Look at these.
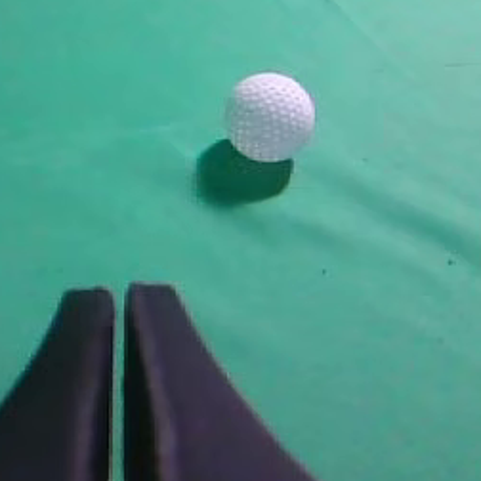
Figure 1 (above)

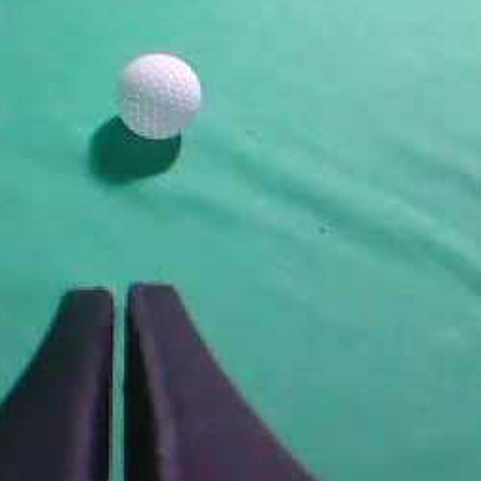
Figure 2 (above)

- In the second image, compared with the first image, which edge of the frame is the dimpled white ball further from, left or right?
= right
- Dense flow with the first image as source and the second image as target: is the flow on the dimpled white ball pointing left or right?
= left
